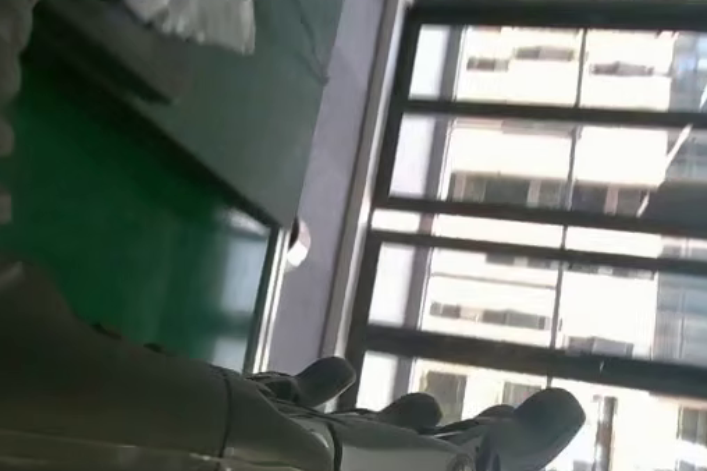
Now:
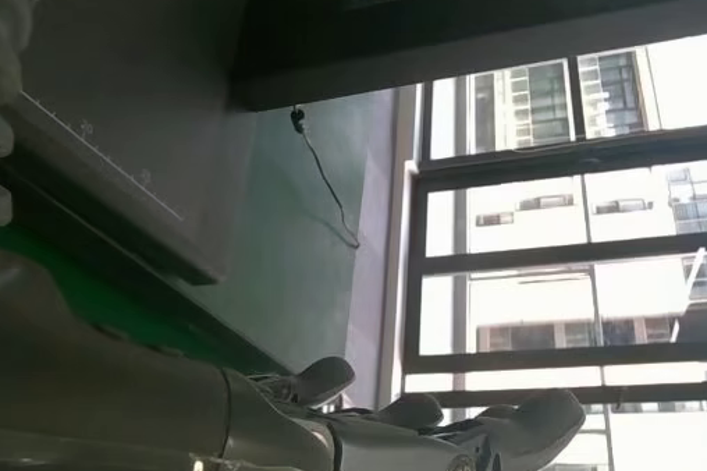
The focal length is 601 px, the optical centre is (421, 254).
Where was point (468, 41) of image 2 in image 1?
out of view
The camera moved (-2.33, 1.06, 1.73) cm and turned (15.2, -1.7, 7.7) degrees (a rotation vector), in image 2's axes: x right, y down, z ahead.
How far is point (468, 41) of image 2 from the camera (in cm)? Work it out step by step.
Match in image 1: out of view, so can't triangulate
Depth by eye ~ 37.0 cm
